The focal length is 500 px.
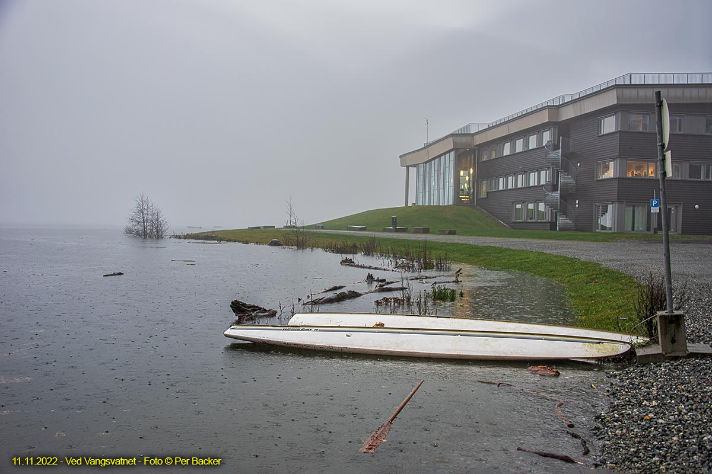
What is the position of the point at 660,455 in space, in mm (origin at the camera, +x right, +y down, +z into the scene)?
(2655, 1905, 4344)

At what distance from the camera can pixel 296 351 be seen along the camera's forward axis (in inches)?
338

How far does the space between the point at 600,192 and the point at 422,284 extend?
32.0 meters

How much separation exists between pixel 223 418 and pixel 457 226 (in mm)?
51341

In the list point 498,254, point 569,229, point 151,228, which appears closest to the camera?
point 498,254

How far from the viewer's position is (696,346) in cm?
693

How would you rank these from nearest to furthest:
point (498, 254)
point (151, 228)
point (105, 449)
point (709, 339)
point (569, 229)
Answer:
point (105, 449), point (709, 339), point (498, 254), point (569, 229), point (151, 228)

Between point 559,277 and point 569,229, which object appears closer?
point 559,277

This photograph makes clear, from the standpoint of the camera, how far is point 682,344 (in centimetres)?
674

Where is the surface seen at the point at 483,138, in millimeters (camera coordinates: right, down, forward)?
(15488, -11895, 60375)

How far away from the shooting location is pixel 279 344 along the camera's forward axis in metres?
8.77

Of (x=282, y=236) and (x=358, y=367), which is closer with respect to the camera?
(x=358, y=367)

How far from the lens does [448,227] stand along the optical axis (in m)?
54.0

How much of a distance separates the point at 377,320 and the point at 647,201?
38.3 metres

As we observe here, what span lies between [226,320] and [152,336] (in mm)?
1928

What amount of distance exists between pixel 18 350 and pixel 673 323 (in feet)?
34.4

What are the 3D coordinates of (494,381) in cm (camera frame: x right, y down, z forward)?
(193, 202, 693)

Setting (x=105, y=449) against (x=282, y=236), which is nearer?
(x=105, y=449)

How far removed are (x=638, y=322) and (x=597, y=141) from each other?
3883 centimetres

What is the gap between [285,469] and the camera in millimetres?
4527

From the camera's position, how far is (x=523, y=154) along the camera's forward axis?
52875mm

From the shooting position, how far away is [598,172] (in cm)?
4322

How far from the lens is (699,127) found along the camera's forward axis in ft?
130
